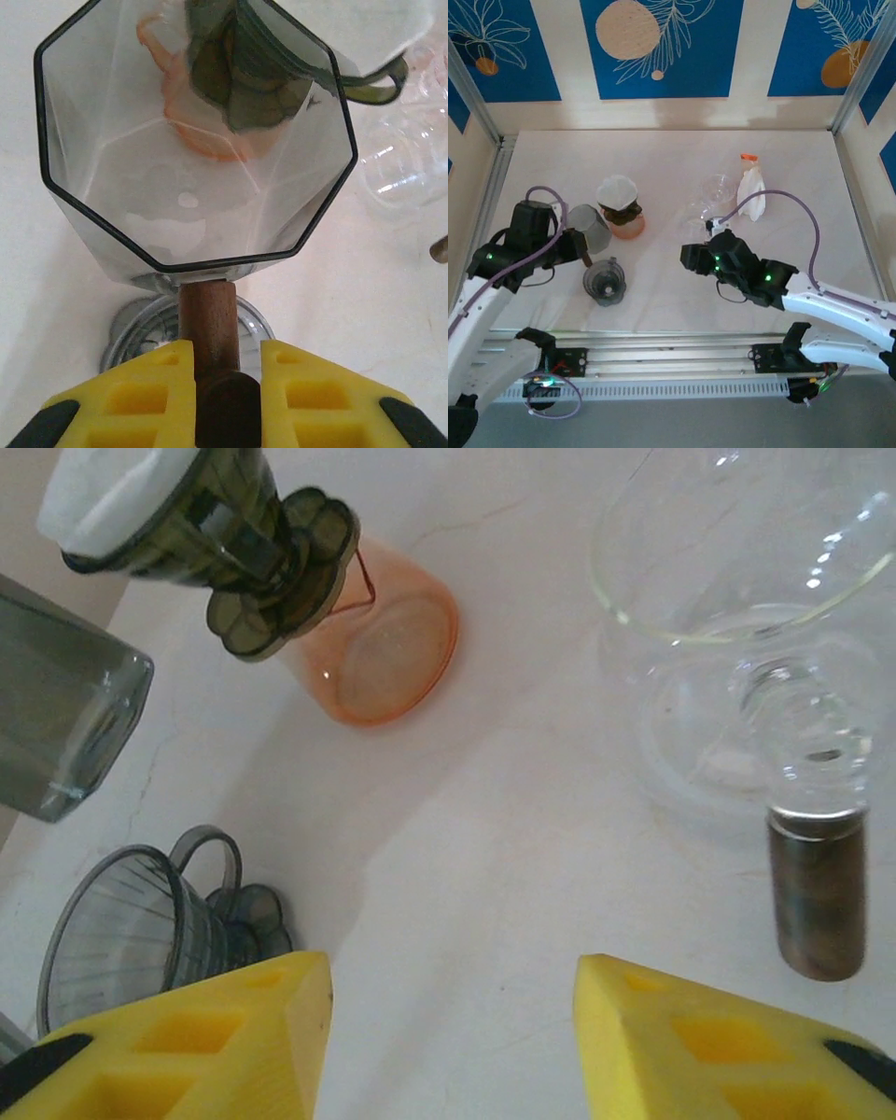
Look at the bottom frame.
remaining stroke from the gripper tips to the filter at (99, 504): 6 in.
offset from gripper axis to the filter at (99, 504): Left by 5 in, up by 3 in.
